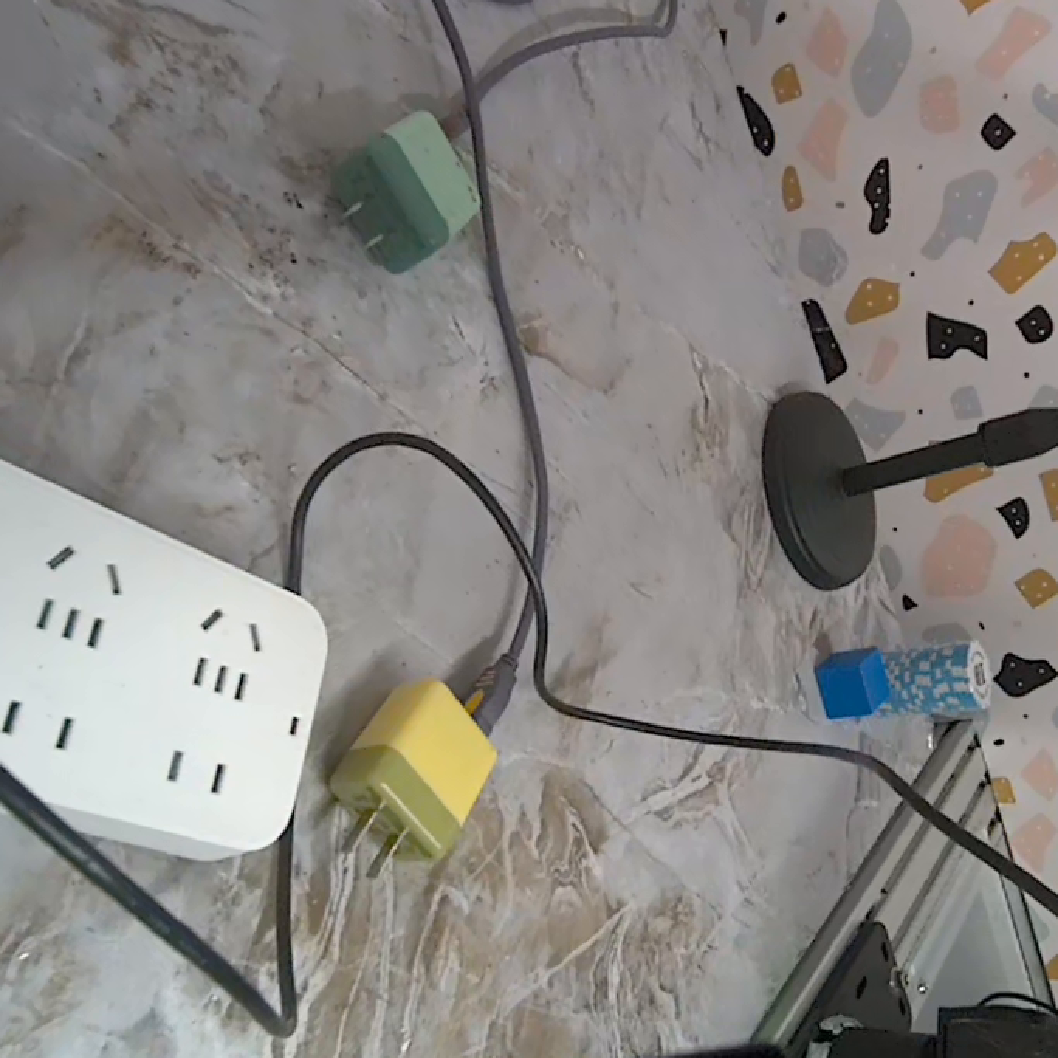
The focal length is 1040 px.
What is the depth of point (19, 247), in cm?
29.5
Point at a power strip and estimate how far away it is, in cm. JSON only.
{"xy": [127, 663], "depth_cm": 27.4}
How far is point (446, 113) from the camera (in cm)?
44.0
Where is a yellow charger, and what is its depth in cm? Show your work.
Location: (415, 773)
Edges: (365, 726), (472, 808)
Apparent size = √((472 - 365)² + (808 - 726)²) = 135 px
True size ≈ 4.5 cm
Distance = focal length · true size / apparent size = 1040 · 4.5 / 135 = 34.7 cm
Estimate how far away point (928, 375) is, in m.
0.728
